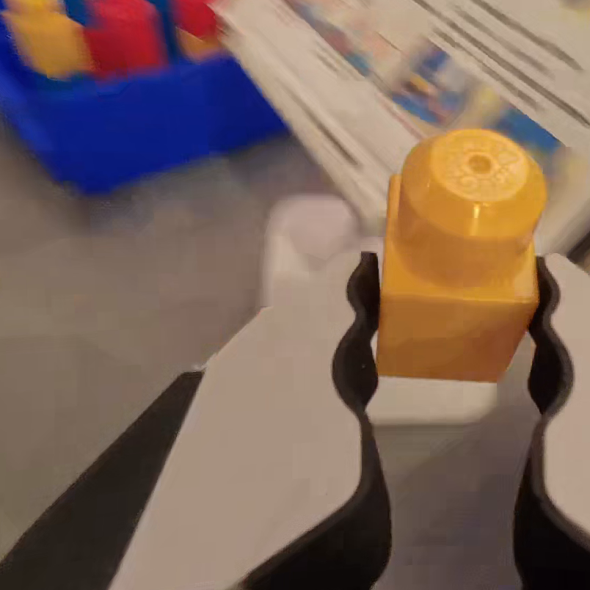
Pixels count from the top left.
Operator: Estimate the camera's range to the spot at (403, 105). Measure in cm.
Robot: 29.4 cm.
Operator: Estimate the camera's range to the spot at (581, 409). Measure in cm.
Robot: 7.7 cm.
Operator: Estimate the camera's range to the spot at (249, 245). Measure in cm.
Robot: 51.7 cm.
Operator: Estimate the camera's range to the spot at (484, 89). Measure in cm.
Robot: 26.6 cm.
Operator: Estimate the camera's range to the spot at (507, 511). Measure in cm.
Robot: 34.4 cm.
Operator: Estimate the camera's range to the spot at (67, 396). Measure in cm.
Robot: 43.4 cm.
